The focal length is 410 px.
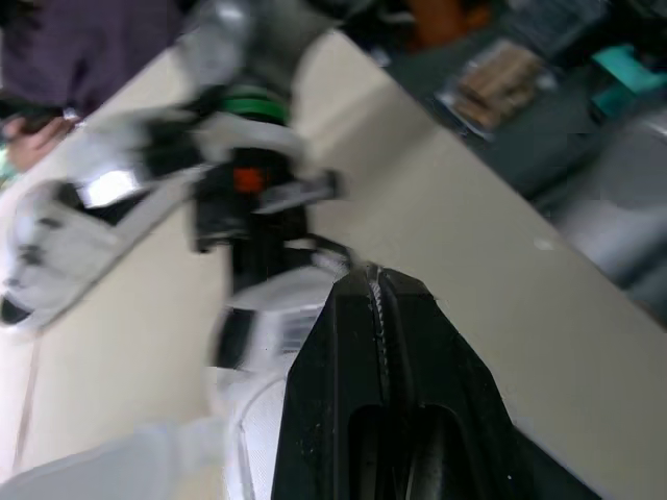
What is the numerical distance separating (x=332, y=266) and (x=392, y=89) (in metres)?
0.14

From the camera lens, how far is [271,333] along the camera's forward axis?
0.13 meters

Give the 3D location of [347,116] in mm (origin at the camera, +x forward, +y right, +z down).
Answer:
(269, 8, -87)

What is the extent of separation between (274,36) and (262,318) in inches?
6.08

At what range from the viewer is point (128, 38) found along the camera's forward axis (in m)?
0.91

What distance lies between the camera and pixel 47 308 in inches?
14.56

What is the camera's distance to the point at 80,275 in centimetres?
36.2

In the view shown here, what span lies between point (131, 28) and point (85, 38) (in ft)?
0.32

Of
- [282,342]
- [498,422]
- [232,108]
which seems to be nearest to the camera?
[498,422]

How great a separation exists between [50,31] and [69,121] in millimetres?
188

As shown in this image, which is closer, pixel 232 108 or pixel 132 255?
pixel 232 108

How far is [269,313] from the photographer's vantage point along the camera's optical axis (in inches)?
5.54

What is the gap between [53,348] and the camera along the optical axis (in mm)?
340

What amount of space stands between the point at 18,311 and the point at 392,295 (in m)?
0.43

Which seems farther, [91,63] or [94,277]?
[91,63]

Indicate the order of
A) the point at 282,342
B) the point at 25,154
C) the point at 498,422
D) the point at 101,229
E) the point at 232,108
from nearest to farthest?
the point at 498,422
the point at 282,342
the point at 232,108
the point at 101,229
the point at 25,154

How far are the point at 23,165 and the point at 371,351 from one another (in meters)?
1.05

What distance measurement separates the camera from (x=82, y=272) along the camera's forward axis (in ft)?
1.18

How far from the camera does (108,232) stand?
33.5 centimetres

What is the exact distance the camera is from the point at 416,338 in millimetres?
66

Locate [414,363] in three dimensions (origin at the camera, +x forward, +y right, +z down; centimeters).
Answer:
(6.2, 1.2, 1.7)

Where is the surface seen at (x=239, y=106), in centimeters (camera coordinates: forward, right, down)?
(22.2, -5.2, -7.7)

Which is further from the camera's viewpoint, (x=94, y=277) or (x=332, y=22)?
(x=94, y=277)
